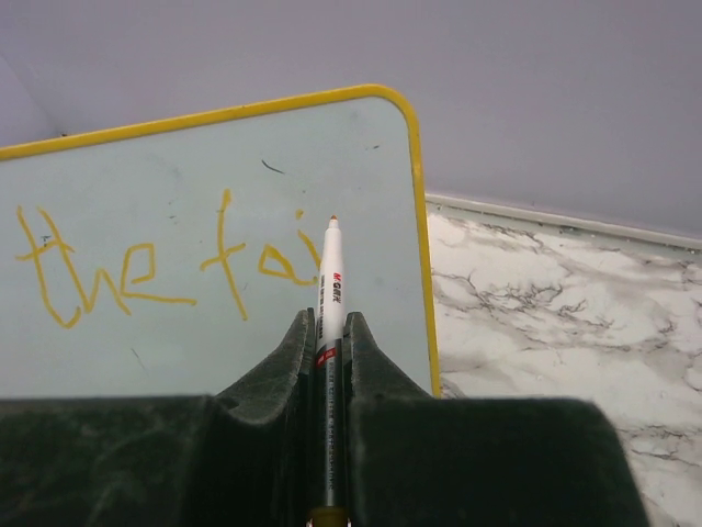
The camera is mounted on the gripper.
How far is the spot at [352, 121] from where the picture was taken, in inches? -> The camera is 8.8 in from the spot at [352, 121].
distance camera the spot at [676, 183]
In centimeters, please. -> About 44.7 cm.
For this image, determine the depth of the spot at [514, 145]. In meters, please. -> Roughly 0.478 m.
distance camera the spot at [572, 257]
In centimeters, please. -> The spot at [572, 257] sits about 47.3 cm away.
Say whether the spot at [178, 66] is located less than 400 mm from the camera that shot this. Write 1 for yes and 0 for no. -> 0
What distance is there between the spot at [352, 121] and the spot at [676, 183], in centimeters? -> Somewhere around 40.6 cm.
